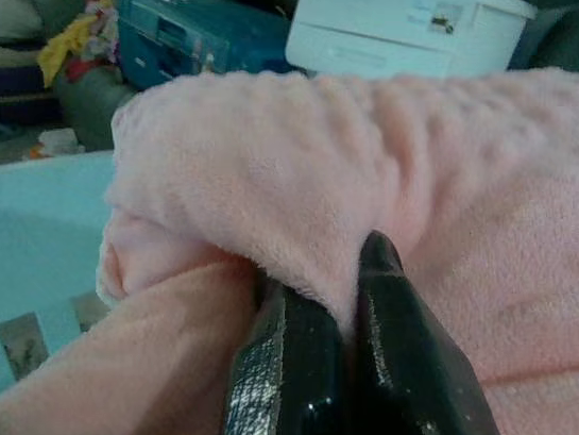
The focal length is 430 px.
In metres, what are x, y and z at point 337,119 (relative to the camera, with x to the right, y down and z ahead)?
(0.013, -0.026, 0.113)

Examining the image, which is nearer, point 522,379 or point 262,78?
point 522,379

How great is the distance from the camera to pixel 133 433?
6.4 centimetres

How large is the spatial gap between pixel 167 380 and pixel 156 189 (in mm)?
40

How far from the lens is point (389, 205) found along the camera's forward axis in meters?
0.10

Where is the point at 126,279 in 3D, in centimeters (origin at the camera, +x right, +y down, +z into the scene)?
(-4.0, 1.5, 10.7)

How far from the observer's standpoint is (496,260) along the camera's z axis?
0.09 metres

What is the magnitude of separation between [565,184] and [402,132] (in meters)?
0.04

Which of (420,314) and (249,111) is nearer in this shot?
(420,314)

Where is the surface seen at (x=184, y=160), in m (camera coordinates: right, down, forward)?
(-0.022, -0.012, 0.091)

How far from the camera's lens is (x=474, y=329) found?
0.08m

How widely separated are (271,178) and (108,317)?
0.135 feet

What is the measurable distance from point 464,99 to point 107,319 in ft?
0.40

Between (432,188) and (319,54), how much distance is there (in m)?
0.84

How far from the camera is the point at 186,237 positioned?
91 millimetres

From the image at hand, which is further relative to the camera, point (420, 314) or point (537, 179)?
point (537, 179)

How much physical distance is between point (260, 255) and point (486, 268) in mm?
49

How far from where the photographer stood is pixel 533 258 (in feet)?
0.29

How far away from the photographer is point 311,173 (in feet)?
0.29

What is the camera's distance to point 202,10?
1085 millimetres

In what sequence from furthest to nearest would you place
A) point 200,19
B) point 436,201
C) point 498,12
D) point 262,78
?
1. point 200,19
2. point 498,12
3. point 262,78
4. point 436,201

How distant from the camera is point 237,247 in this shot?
0.08m

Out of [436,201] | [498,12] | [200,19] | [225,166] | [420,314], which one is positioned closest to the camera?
[420,314]
